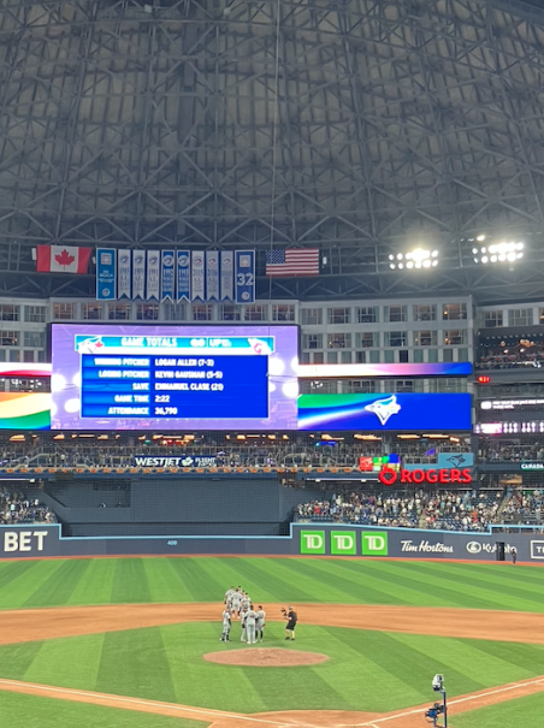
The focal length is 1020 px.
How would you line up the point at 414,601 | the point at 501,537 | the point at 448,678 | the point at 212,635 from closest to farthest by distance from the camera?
the point at 448,678, the point at 212,635, the point at 414,601, the point at 501,537

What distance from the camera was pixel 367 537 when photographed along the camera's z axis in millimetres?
74646

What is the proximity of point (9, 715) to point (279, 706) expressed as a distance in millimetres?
7558

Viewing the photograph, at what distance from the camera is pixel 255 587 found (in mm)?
56982

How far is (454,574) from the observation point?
62.4 meters

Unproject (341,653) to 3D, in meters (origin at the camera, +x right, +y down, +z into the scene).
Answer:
(2.43, 10.36, 36.50)

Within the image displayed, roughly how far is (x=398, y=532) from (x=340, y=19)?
3735 cm

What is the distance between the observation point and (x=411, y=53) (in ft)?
253

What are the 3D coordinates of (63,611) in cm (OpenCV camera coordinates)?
(-977, 1161, 4677)

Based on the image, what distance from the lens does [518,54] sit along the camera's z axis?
2804 inches

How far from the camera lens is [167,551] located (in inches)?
3024

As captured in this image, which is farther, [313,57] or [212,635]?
[313,57]

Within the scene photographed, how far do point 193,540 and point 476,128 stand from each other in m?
38.9

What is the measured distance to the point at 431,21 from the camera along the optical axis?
233ft

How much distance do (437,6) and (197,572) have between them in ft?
135

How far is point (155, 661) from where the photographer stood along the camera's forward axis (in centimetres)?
3492

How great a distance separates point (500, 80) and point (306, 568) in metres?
38.2

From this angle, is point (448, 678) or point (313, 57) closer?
point (448, 678)

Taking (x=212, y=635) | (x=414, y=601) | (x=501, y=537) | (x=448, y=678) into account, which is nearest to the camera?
(x=448, y=678)

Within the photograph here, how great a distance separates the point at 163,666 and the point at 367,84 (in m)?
57.5

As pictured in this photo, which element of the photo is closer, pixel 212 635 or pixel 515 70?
pixel 212 635

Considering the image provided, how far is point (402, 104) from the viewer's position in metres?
80.6

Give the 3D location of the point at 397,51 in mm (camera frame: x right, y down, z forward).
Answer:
(9363, -23552, 77975)
